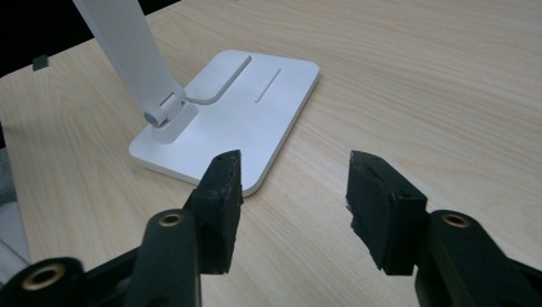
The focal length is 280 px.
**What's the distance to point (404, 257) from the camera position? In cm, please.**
7.4 centimeters

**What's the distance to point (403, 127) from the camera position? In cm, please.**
22.8 centimeters

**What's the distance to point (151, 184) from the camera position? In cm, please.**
22.5 centimeters

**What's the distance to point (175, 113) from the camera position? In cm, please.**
23.4 centimeters

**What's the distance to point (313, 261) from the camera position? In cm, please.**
16.7 centimeters

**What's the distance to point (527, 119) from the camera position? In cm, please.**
21.4 centimeters

